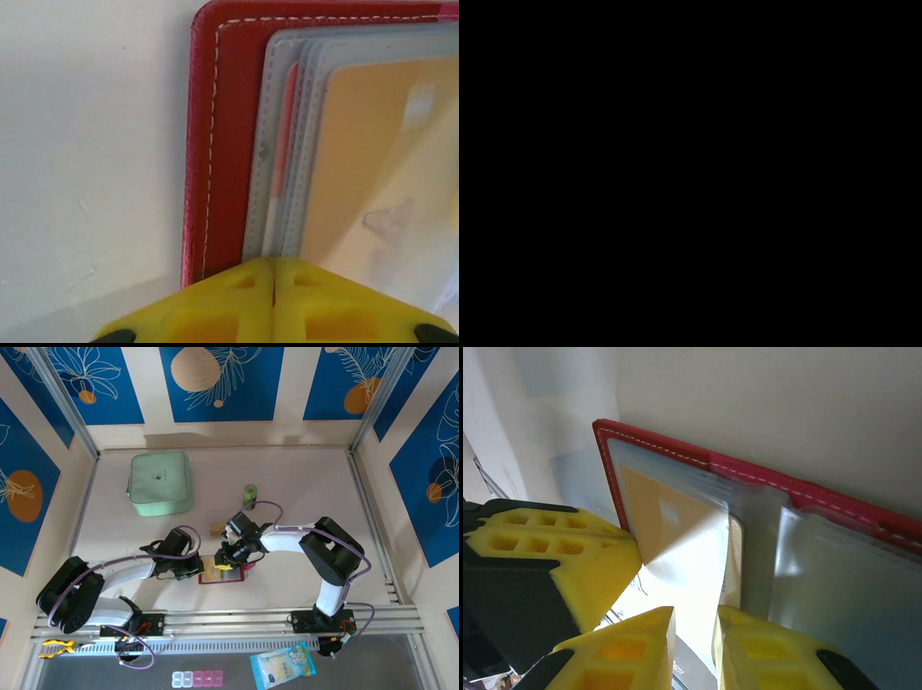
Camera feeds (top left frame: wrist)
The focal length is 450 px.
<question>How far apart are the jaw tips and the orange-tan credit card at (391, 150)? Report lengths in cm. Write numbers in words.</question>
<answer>Four centimetres</answer>
